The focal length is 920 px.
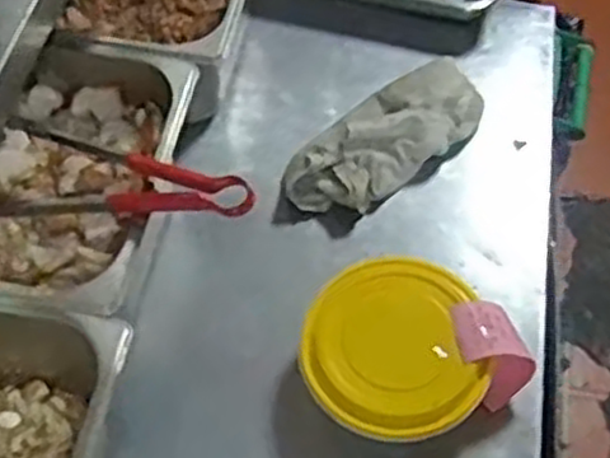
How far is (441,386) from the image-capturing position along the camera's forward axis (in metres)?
0.787

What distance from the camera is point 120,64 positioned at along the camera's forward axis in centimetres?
91.5

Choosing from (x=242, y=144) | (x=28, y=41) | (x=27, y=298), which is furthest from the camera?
(x=242, y=144)

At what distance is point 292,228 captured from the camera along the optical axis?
95.4 cm

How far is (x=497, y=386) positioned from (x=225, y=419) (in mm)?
246

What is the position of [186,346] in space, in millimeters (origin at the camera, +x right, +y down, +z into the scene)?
(-109, 109, 886)

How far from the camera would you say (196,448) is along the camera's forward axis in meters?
0.832

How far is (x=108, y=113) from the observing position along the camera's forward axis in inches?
36.29

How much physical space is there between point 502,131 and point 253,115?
0.284 m

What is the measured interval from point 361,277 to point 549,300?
201 mm

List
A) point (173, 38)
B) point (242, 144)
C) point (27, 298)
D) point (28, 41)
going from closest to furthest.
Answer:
1. point (27, 298)
2. point (28, 41)
3. point (173, 38)
4. point (242, 144)

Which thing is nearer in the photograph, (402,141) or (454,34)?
(402,141)

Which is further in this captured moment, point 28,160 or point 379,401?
point 28,160

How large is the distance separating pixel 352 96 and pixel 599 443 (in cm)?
92.8

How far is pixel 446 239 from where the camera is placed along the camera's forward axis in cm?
95.7

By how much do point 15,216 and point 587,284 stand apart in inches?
53.44

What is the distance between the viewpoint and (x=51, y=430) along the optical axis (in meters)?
0.793

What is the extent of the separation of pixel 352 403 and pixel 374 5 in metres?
0.557

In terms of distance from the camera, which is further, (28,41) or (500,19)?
(500,19)

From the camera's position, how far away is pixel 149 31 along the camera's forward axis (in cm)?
93.9

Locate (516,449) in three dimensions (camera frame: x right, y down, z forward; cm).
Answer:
(19.0, 19.8, 81.9)

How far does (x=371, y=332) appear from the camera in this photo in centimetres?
81.2

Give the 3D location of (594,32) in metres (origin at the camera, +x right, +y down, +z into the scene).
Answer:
(0.818, -0.557, 2.522)
